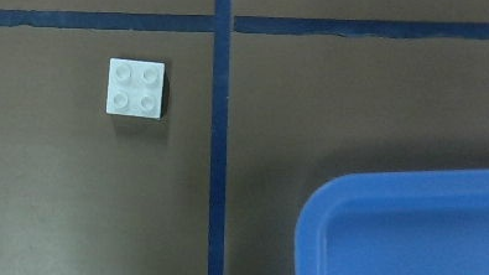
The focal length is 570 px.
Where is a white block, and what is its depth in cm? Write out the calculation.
Location: (134, 81)
Edges: (133, 115), (138, 61)
Apparent span = √((138 − 133)² + (115 − 61)²) = 54 px
Real span ≈ 3.2 cm
Depth = focal length × real span ÷ apparent span = 570 × 3.2 ÷ 54 = 33.8 cm
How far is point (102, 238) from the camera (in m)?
0.367
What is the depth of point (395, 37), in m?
0.352
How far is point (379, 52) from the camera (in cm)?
35.3
